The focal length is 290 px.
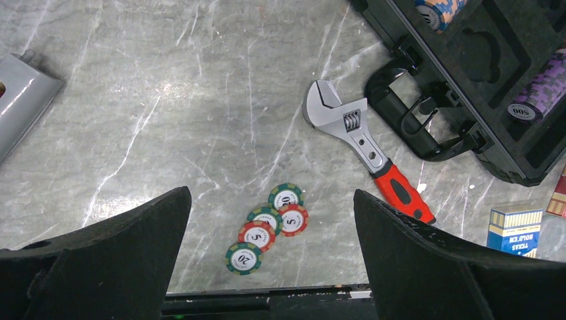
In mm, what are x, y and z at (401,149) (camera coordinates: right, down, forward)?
(142, -14, 341)

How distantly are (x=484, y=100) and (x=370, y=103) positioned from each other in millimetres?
112

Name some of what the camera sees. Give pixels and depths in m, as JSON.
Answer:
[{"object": "case handle", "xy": [416, 123], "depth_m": 0.310}]

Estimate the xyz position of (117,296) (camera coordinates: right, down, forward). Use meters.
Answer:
(-0.049, 0.040, 0.084)

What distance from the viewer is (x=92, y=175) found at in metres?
0.27

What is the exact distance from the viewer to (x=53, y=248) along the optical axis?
2.77 inches

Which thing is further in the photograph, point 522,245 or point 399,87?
point 522,245

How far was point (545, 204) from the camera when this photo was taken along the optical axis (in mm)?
418

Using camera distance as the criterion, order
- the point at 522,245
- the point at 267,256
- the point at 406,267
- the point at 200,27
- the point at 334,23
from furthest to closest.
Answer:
the point at 522,245
the point at 267,256
the point at 334,23
the point at 200,27
the point at 406,267

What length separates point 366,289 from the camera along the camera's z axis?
0.37m

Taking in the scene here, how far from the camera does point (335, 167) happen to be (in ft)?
1.06

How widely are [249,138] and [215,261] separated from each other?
5.43 inches

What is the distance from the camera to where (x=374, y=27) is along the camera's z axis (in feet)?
0.96

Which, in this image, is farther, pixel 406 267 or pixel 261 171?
pixel 261 171

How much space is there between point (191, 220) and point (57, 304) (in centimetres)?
23.8

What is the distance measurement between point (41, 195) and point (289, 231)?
0.784 ft

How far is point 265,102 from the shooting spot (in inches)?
11.48

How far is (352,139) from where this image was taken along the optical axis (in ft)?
1.02
